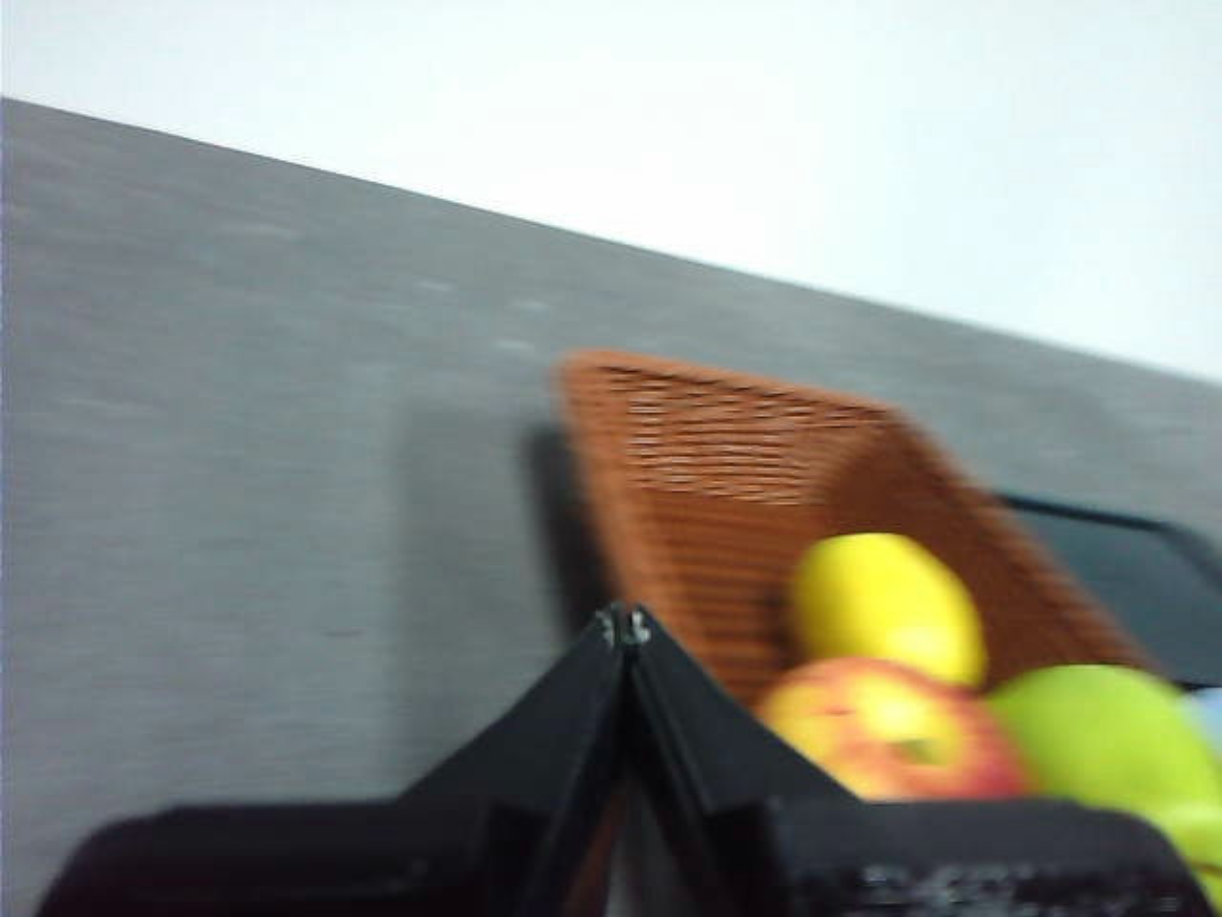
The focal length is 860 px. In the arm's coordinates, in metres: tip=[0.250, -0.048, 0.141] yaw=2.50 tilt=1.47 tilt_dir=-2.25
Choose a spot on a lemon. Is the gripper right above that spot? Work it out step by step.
Lemon: at (886, 604)
Going straight down, the gripper lands: below the image
Gap right in the image ≈ 0.111 m
Gap up in the image ≈ 0.132 m
Image right, in the arm's axes = (cos(yaw), sin(yaw)) = (cos(2.50), sin(2.50)) = (-0.801, 0.598)
Image up, in the arm's axes = (-sin(yaw), cos(yaw)) = (-0.598, -0.801)
Move = gap right × image right + gap up × image up = 0.111 × (-0.801, 0.598) + 0.132 × (-0.598, -0.801) = (-0.168, -0.039) m
Goal = tip + move = (0.250, -0.048) + (-0.168, -0.039) = (0.082, -0.087) m
Distance to move = √((-0.168)² + (-0.039)²) = 0.172 m
Lined up (within 0.02 m)? 0.172 ≥ 0.02, so no
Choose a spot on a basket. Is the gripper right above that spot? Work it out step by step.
Basket: at (726, 478)
Going straight down, the gripper lands: below the image
Gap right in the image ≈ 0.083 m
Gap up in the image ≈ 0.269 m
Image right, in the arm's axes = (cos(yaw), sin(yaw)) = (cos(2.50), sin(2.50)) = (-0.801, 0.598)
Image up, in the arm's axes = (-sin(yaw), cos(yaw)) = (-0.598, -0.801)
Move = gap right × image right + gap up × image up = 0.083 × (-0.801, 0.598) + 0.269 × (-0.598, -0.801) = (-0.227, -0.166) m
Goal = tip + move = (0.250, -0.048) + (-0.227, -0.166) = (0.023, -0.214) m
Distance to move = √((-0.227)² + (-0.166)²) = 0.281 m
Lined up (within 0.02 m)? 0.281 ≥ 0.02, so no
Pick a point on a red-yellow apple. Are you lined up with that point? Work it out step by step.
Red-yellow apple: at (881, 730)
Going straight down, the gripper lands: below the image
Gap right in the image ≈ 0.083 m
Gap up in the image ≈ 0.057 m
Image right, in the arm's axes = (cos(yaw), sin(yaw)) = (cos(2.50), sin(2.50)) = (-0.801, 0.598)
Image up, in the arm's axes = (-sin(yaw), cos(yaw)) = (-0.598, -0.801)
Move = gap right × image right + gap up × image up = 0.083 × (-0.801, 0.598) + 0.057 × (-0.598, -0.801) = (-0.101, 0.004) m
Goal = tip + move = (0.250, -0.048) + (-0.101, 0.004) = (0.149, -0.044) m
Distance to move = √((-0.101)² + 0.004²) = 0.101 m
Lined up (within 0.02 m)? 0.101 ≥ 0.02, so no
